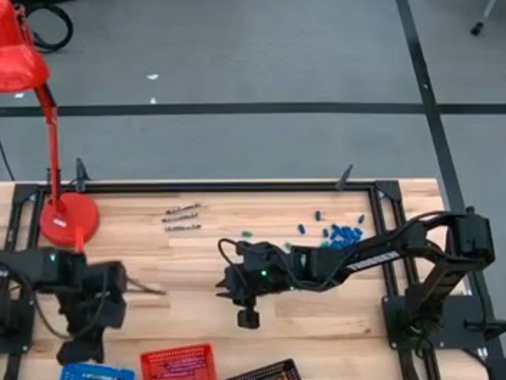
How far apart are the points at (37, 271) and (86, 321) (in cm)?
15.2
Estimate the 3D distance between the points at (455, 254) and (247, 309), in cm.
38.6
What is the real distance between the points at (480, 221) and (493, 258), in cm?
5.9
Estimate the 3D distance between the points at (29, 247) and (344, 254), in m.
0.535
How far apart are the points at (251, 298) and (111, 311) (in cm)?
28.8
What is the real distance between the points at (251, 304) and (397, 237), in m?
0.327
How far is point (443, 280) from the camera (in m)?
0.791
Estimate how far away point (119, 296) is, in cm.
87.4
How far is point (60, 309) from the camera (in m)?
0.839
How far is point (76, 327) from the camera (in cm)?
84.7
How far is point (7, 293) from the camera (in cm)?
93.2
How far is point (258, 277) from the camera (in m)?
0.912
